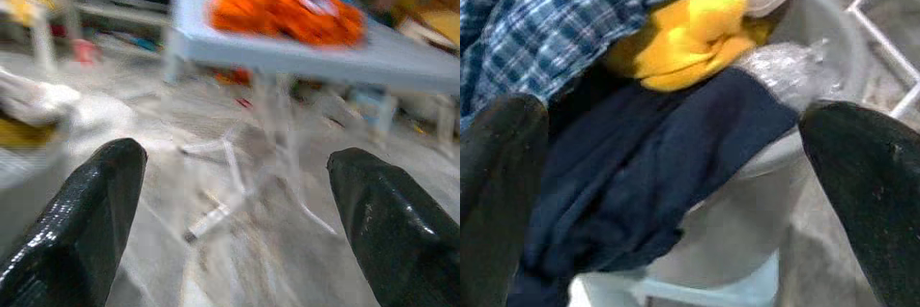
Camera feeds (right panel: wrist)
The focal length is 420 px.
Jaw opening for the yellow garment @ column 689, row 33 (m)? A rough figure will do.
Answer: approximately 0.07 metres
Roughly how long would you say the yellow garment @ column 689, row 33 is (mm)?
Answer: approximately 119 millimetres
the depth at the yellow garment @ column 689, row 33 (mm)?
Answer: approximately 334 millimetres
